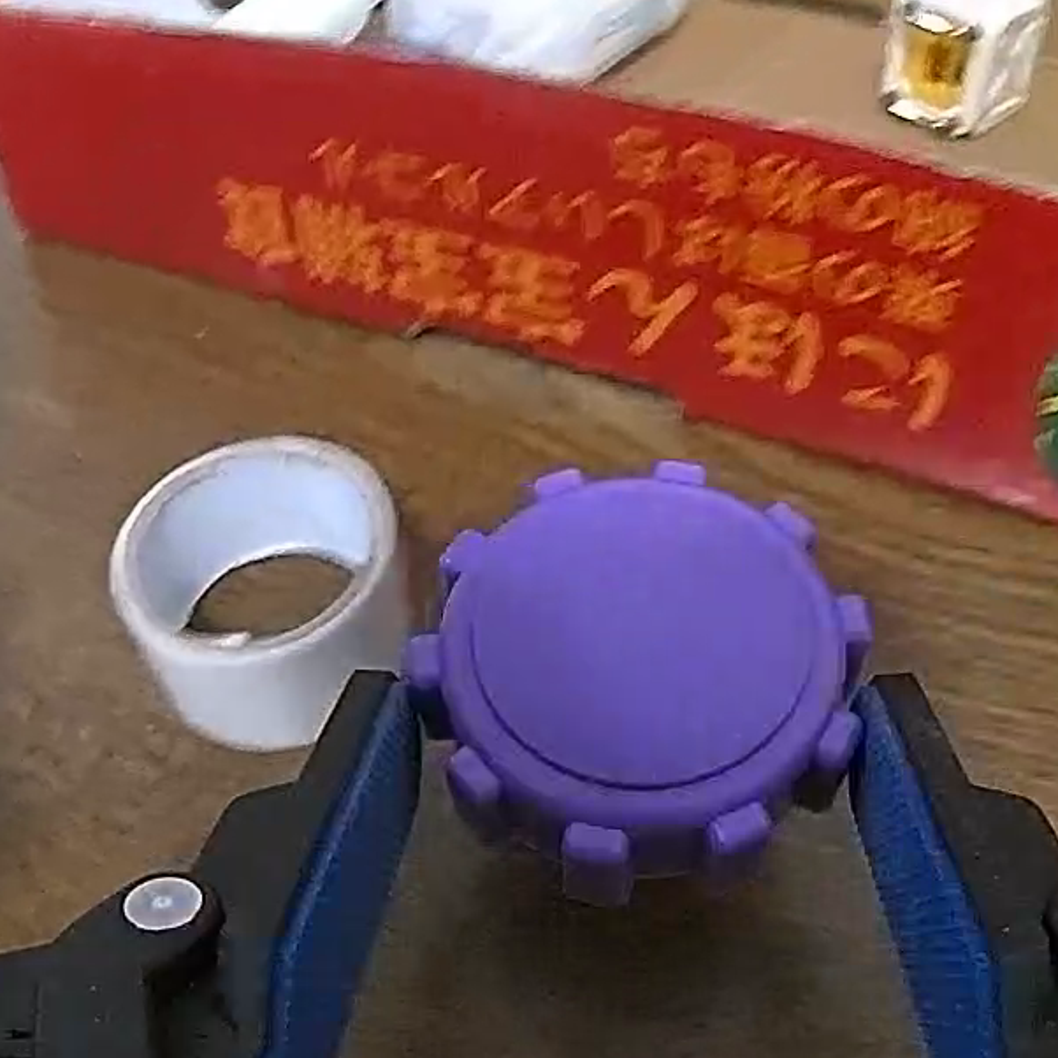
**Question:** Is the purple knob less wide than 2.9 centimetres?
**Answer:** nope

**Question:** Does the red box seen at column 702, row 275 need moving right or left to be centred horizontally in the frame?
**Answer:** left

**Question:** Suppose the purple knob doesn't move. Would the red box seen at column 702, row 275 have to travel farther from the camera or closer to the camera to reach it?
**Answer:** closer

**Question:** In the camera image, is the purple knob up or down from the red box seen at column 702, row 275?
**Answer:** down

